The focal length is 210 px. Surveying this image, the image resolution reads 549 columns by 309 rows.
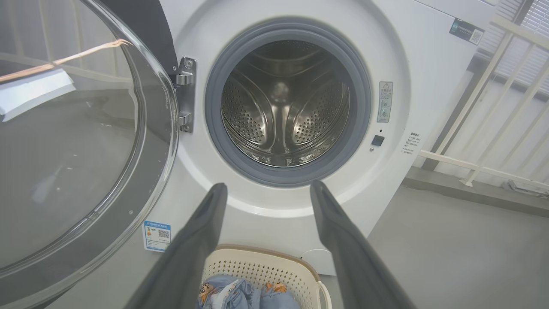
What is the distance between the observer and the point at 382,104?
39.7 centimetres

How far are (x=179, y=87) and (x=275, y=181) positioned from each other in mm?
269

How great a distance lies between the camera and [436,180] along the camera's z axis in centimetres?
133.4

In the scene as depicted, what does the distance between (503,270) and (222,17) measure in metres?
1.344

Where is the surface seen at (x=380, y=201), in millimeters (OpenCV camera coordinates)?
(244, 119, 482)

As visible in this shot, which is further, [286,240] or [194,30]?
[286,240]

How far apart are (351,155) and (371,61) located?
18.8 cm

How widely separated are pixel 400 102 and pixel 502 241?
120.1 centimetres

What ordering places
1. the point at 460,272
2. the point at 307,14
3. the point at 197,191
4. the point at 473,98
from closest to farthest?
1. the point at 307,14
2. the point at 197,191
3. the point at 460,272
4. the point at 473,98

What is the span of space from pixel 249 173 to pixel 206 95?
185 mm

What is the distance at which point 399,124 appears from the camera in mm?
411

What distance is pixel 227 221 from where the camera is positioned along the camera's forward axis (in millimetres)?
496

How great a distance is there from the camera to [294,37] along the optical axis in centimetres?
34.5

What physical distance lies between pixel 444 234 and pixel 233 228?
1.001 m

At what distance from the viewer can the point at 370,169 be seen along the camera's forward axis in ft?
1.518

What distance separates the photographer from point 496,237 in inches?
39.50

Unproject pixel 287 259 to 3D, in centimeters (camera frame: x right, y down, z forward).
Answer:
(3.1, 26.1, 49.9)

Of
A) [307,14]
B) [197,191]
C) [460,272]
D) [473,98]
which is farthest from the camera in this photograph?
[473,98]

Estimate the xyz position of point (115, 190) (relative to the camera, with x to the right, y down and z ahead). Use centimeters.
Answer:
(-21.3, 5.5, 27.7)

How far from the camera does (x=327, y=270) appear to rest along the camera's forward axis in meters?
0.595

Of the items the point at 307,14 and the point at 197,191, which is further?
the point at 197,191

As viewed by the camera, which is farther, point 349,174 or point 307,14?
point 349,174

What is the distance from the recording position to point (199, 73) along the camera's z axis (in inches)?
14.35
